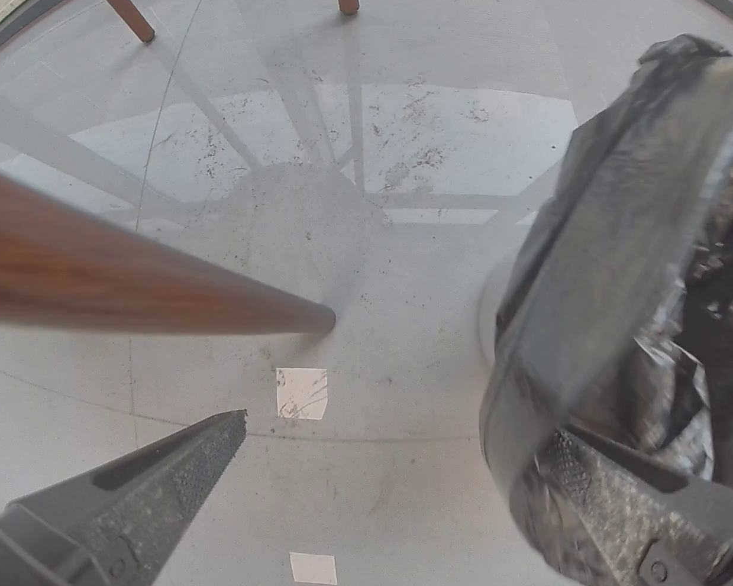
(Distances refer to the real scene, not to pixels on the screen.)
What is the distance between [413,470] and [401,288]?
0.19 meters

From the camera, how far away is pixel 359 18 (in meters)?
0.30

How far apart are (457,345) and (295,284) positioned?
0.17 m

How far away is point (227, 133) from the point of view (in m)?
0.31

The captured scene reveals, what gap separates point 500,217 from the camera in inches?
11.50

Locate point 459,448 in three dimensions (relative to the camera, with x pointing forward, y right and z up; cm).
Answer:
(29.2, 9.6, -16.3)

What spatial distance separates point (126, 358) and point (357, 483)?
30.7cm

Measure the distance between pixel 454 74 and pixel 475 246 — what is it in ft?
0.68

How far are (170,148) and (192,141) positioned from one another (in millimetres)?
34

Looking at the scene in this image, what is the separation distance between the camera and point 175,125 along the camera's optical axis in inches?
12.37

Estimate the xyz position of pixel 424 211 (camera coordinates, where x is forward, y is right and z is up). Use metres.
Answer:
(0.297, 0.058, 0.082)

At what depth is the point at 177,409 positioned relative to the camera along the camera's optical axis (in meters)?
0.31

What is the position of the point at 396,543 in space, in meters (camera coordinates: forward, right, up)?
(0.292, 0.031, -0.285)

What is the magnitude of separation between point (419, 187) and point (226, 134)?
23.1cm

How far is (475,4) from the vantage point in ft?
0.95

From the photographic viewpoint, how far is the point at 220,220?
31.0 centimetres

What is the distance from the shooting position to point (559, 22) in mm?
283

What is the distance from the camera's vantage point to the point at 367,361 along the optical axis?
0.980 ft
